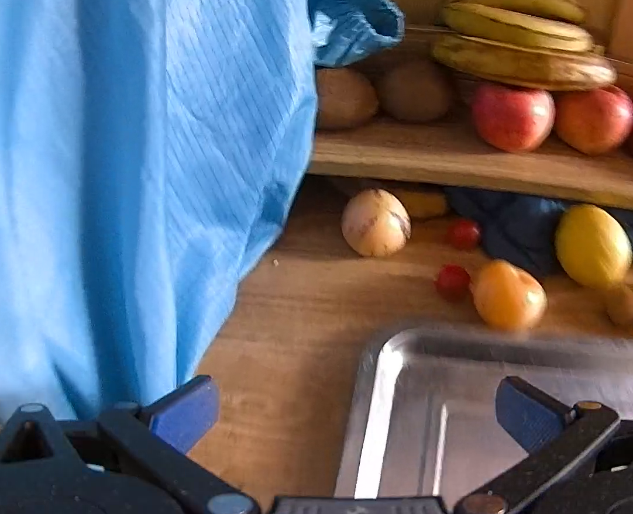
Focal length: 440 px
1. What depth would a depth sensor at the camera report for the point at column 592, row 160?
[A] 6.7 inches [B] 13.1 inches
B
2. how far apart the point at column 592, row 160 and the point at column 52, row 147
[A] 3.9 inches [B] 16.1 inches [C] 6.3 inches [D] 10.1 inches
B
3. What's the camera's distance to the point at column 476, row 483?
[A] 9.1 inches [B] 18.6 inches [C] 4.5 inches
A
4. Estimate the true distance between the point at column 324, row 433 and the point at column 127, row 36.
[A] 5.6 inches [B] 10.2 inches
B
